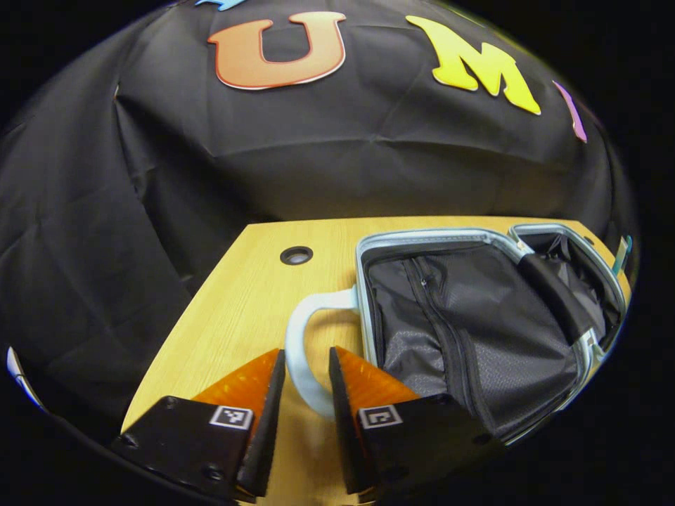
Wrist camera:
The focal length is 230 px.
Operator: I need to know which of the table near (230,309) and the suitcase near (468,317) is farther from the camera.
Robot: table
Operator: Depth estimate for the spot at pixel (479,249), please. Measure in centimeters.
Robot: 26.3
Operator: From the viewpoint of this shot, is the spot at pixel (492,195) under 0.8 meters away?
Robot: Yes.
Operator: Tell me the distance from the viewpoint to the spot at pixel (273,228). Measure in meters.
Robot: 0.437
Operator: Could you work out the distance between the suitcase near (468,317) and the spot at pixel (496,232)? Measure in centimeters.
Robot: 15.3
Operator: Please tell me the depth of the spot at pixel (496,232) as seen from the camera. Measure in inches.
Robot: 10.1
